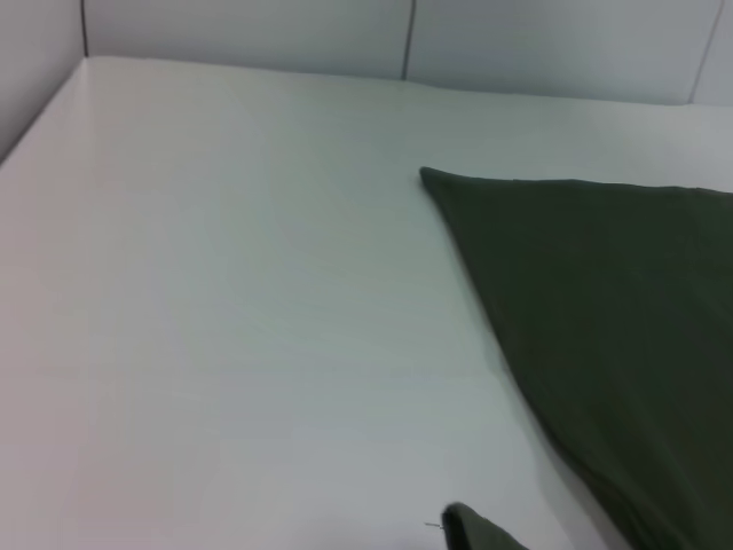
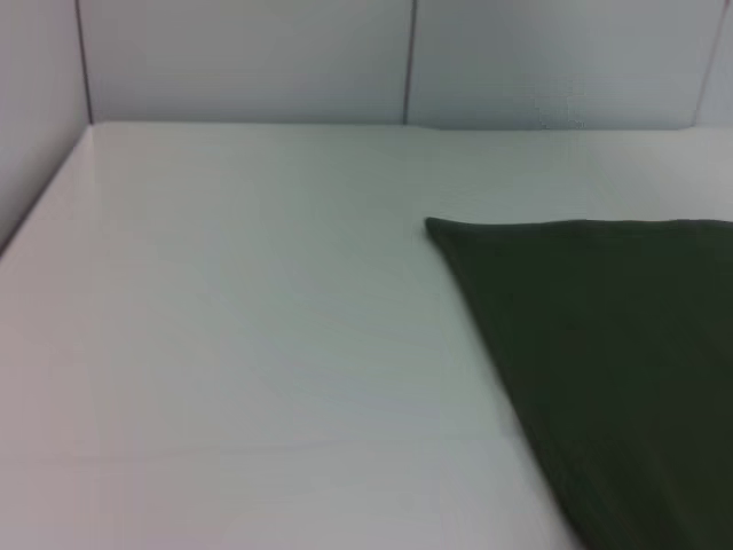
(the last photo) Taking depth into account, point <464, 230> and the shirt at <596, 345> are 0.176 metres apart.
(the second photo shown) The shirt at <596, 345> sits 0.448 metres from the camera.
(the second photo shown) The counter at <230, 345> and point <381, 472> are 0.138 metres apart.
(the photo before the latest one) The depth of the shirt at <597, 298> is 0.451 metres.
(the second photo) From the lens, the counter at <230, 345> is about 0.431 metres away.
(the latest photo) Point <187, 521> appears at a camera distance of 0.308 metres.
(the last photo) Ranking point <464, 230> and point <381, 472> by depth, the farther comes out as point <464, 230>.
